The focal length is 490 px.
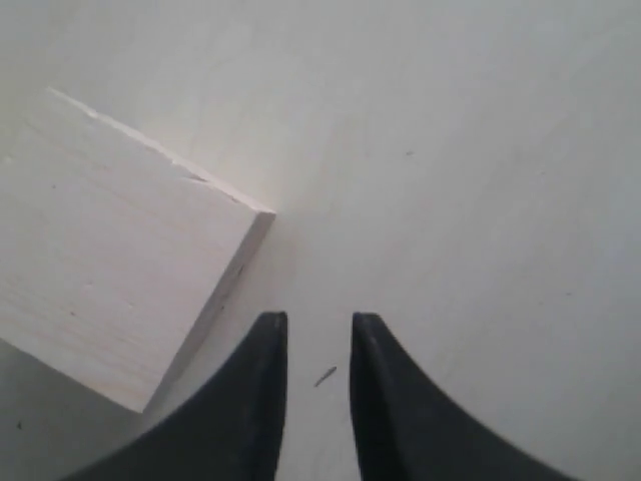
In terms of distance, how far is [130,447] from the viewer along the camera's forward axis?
65 millimetres

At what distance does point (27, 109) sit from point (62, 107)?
3.84 inches

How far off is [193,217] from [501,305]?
15.8cm

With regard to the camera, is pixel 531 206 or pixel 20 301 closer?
pixel 20 301

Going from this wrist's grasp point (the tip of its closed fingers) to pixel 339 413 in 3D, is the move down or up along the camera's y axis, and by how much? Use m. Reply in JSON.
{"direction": "down", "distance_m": 0.063}

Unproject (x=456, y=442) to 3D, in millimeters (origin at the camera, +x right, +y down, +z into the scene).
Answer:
(19, 30, 68)

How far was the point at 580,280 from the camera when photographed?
243mm

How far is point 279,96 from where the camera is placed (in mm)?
242

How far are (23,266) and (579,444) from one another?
255 mm

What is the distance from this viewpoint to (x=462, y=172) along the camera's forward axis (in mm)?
242

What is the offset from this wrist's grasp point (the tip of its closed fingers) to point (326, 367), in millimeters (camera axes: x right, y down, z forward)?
(2, 41, 122)

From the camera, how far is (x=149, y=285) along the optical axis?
16.4cm

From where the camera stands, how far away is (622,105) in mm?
243

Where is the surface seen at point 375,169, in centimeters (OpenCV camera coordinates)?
(2.8, -2.4, 24.2)

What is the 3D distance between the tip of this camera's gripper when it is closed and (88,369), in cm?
9.0

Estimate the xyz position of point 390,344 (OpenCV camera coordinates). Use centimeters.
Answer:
(1.4, 2.5, 10.0)

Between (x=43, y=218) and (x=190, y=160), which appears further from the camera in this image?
(x=190, y=160)

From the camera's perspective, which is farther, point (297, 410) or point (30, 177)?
point (297, 410)

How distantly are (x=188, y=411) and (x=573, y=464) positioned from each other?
239mm

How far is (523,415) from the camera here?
0.24m

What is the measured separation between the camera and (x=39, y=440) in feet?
0.79

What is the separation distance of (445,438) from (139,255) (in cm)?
12.3

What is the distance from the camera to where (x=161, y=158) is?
0.16 metres

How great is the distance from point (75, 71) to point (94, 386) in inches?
6.10

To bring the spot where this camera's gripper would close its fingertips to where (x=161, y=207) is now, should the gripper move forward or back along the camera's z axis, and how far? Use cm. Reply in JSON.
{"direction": "forward", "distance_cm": 4.4}
